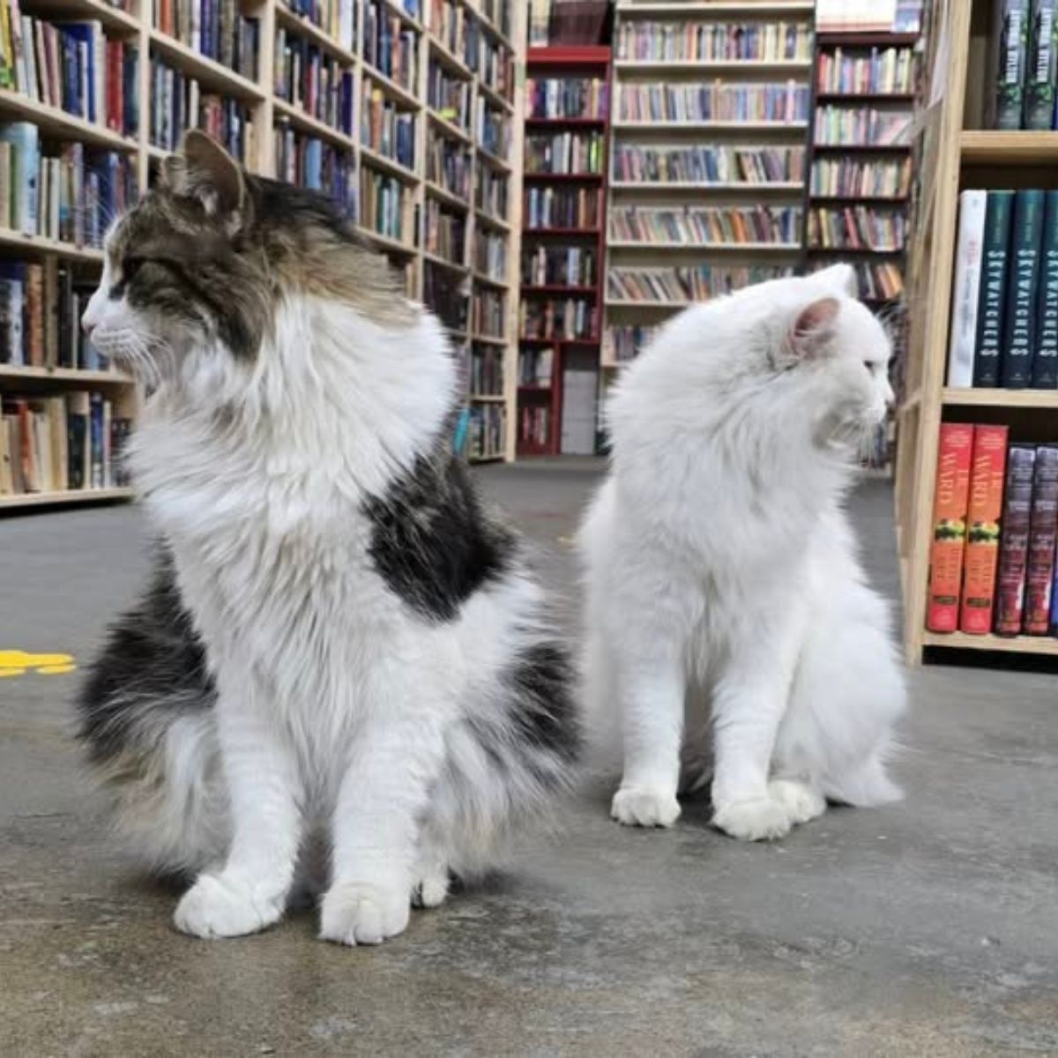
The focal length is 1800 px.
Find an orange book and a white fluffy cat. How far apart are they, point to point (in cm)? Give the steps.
Orange book: at (949, 525), depth ≈ 196.7 cm
White fluffy cat: at (744, 565), depth ≈ 141.8 cm
Difference in the image plane ≈ 29.1 cm
Depth difference = 196.7 − 141.8 = 54.9 cm
Straight-line distance = √(difference in the image plane² + depth difference²) = √(29.1² + 54.9²) = 62.1 cm
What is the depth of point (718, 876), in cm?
133.9
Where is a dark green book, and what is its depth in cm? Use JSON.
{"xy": [1021, 290], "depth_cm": 190.4}
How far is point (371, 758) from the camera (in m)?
1.23
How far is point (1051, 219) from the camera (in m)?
1.89
